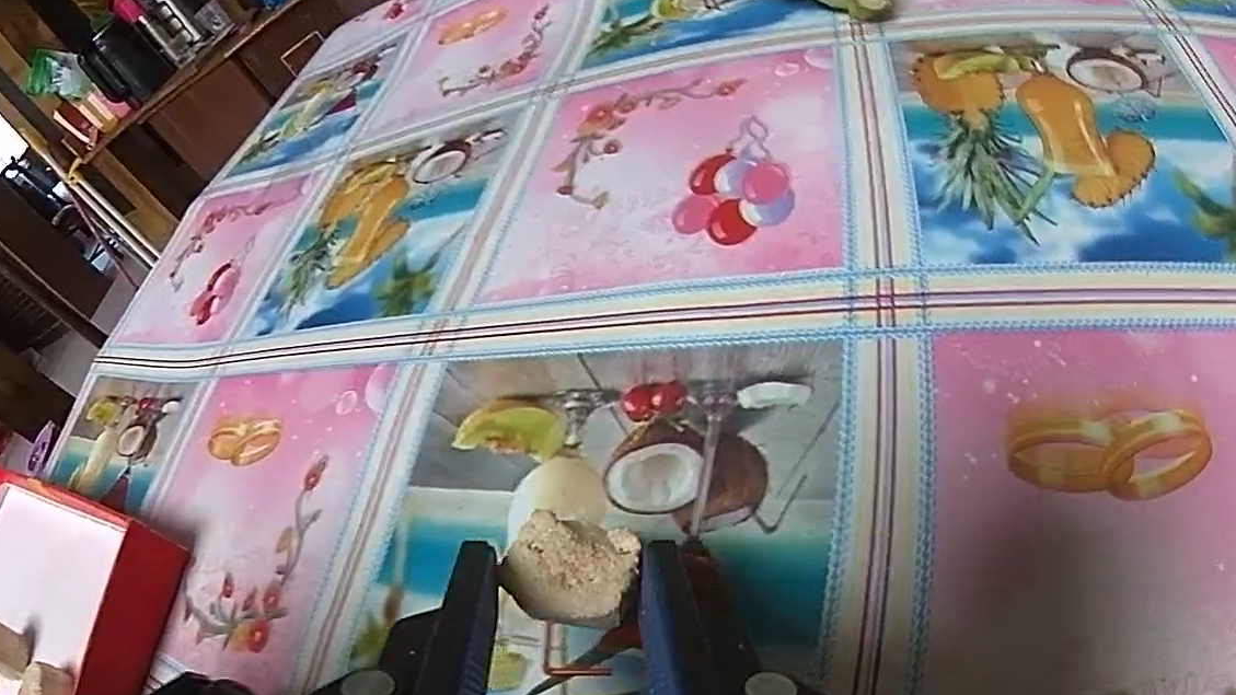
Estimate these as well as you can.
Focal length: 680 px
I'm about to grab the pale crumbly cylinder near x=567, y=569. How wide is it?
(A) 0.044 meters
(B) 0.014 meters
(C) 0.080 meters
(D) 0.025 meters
D
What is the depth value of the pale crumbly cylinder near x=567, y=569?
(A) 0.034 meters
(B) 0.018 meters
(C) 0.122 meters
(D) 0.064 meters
C
